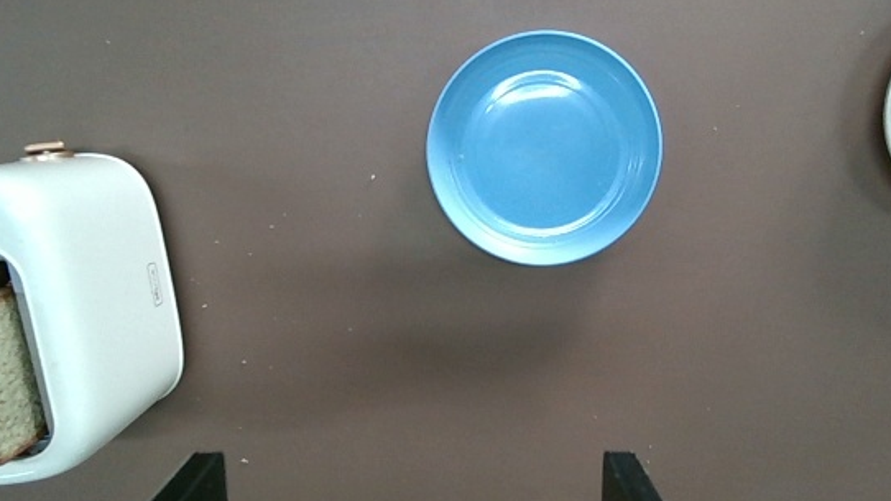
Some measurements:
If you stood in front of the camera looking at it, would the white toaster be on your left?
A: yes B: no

B

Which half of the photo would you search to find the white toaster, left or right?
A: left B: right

A

